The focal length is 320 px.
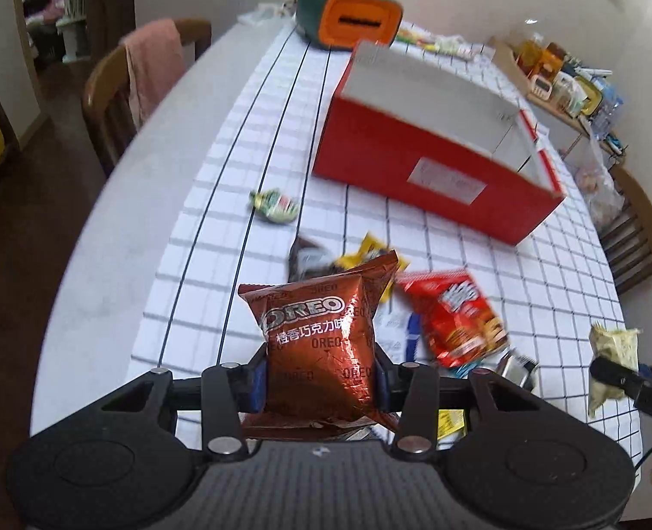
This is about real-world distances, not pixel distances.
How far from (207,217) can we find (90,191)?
4.575 ft

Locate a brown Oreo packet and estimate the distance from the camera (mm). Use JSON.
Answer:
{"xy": [318, 339], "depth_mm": 120}

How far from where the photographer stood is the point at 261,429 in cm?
11.9

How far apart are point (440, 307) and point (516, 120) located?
1.194 ft

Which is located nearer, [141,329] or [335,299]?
[335,299]

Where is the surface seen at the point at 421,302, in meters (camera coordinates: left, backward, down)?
(-0.085, -0.278, 0.033)

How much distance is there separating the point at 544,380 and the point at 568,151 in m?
0.954

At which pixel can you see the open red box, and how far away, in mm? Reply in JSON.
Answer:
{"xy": [427, 157], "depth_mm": 299}

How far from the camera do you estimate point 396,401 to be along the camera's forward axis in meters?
0.099

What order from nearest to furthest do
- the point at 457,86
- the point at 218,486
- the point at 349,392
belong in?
the point at 218,486 → the point at 349,392 → the point at 457,86

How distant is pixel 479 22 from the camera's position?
772mm

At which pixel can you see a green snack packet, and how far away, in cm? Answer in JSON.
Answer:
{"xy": [276, 205], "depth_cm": 30.8}

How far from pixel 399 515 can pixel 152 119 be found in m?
0.477

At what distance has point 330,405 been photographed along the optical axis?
112mm

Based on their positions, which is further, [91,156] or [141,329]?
[91,156]

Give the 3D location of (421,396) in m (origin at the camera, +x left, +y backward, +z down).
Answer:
(-0.026, -0.080, 0.035)

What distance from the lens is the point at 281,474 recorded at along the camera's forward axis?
0.051 m

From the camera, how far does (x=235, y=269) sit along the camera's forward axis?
0.920 ft

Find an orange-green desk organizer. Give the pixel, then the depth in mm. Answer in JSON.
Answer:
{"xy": [349, 14], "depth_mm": 496}

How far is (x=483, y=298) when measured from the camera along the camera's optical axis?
0.294 meters

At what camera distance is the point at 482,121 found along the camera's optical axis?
44.0 centimetres
